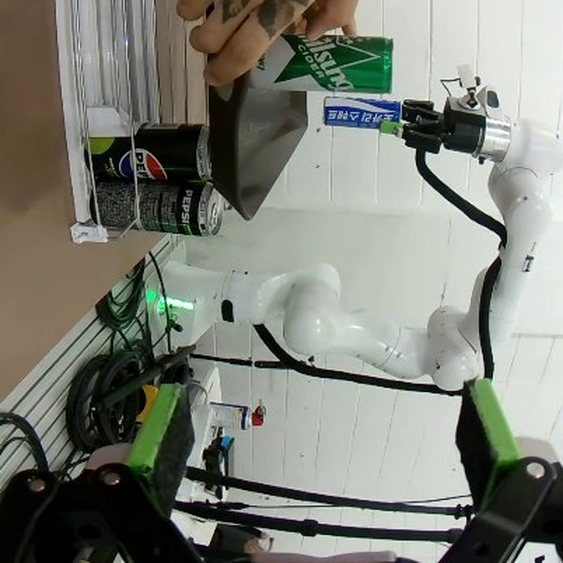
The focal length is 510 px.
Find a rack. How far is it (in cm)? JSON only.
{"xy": [129, 65], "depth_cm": 58.6}
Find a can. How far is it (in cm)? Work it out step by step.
Position in the image: (170, 150)
Endpoints: (150, 125), (150, 179)
Apparent size = 179 − 125 = 54 px
True size ≈ 5.4 cm
Depth = focal length × true size ÷ apparent size = 510 × 5.4 ÷ 54 = 51.0 cm
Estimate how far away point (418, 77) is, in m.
1.78
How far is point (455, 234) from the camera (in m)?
1.89
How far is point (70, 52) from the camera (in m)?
0.46
